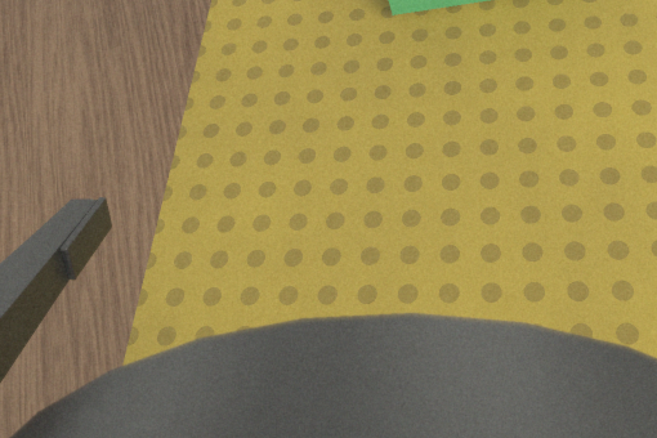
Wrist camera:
finger-to-spot at pixel [28, 102] gap (mm) = 290
the spot at pixel [624, 213] approach-axis distance ahead of gripper (mm) = 123
the spot at pixel [624, 213] left/right of gripper = right
